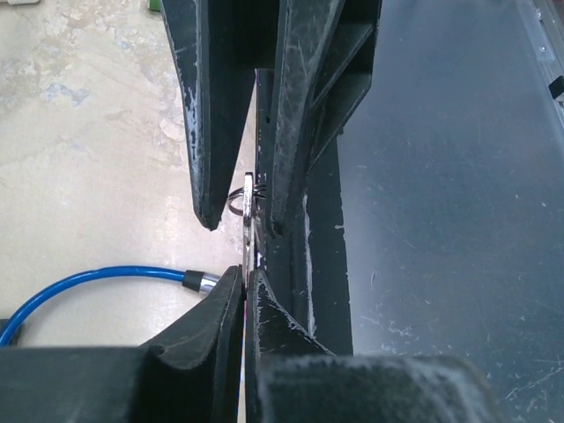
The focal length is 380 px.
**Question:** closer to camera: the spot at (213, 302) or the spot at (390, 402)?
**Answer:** the spot at (390, 402)

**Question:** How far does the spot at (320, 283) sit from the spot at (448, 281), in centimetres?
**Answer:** 17.0 centimetres

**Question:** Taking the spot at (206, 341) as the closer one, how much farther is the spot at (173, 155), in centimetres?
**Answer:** 42.0 centimetres

